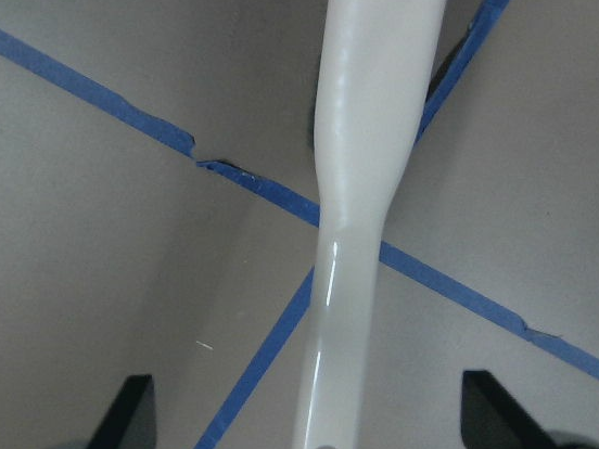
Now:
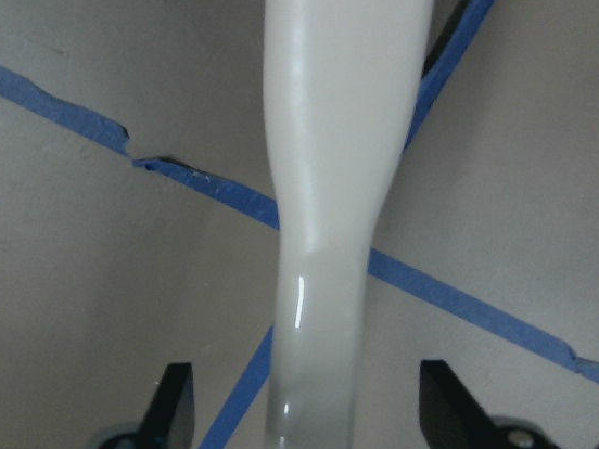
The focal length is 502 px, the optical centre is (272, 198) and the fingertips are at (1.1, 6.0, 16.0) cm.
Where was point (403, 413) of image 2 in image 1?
[391, 369]
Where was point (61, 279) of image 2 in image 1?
[129, 253]
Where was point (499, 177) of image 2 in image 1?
[473, 185]
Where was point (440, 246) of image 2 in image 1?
[427, 237]
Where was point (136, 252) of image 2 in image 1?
[191, 234]
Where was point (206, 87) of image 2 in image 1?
[258, 108]
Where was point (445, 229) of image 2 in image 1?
[431, 224]
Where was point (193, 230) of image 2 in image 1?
[238, 218]
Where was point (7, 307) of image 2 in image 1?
[82, 275]
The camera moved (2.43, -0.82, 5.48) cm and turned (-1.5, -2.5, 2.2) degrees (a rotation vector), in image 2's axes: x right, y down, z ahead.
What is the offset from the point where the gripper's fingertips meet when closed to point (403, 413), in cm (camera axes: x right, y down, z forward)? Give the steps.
In image 1: (391, 369)
Lens distortion: small
Corrected for the turn = (391, 369) rotated by (1.5, 2.5, -2.2) degrees = (420, 351)
Shift in y = 351 − 413 = -62 px
Pixels from centre = 351 − 198 = 153 px
Depth = (focal length × move down − pixels from centre × move ahead) ÷ shift = (502 × (-0.82) − 153 × 5.48) ÷ (-62) = (-411.64 − 838.44) ÷ (-62) = -1250.08 ÷ (-62) = 20.2 cm
Right of the camera = (x − centre x) × depth ÷ focal length = (403 − 272) × 20.2 ÷ 502 = 5.3 cm
Down from the camera = (y − centre y) × depth ÷ focal length = (413 − 198) × 20.2 ÷ 502 = 8.7 cm
From the fingertips = (right, down, depth) − fingertips = (5.3, 8.7, 20.2) − (1.1, 6.0, 16.0) = (4.2, 2.7, 4.2) cm
Between the fingers? no
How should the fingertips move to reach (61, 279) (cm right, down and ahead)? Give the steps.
In image 1: (129, 253)
Lens distortion: small
Corrected for the turn = (129, 253) rotated by (1.5, 2.5, -2.2) degrees = (155, 244)
Shift in x = 155 − 61 = 94 px
Pixels from centre = 155 − 272 = -117 px
Depth = (focal length × move right − pixels from centre × move ahead) ÷ shift = (502 × 2.43 − (-117) × 5.48) ÷ 94 = (1219.86 − (-641.16)) ÷ 94 = 1861.02 ÷ 94 = 19.8 cm
Right of the camera = (x − centre x) × depth ÷ focal length = (61 − 272) × 19.8 ÷ 502 = -8.3 cm
Down from the camera = (y − centre y) × depth ÷ focal length = (279 − 198) × 19.8 ÷ 502 = 3.2 cm
From the fingertips = (right, down, depth) − fingertips = (-8.3, 3.2, 19.8) − (1.1, 6.0, 16.0) = (-9.4, -2.8, 3.8) cm
Between the fingers? no
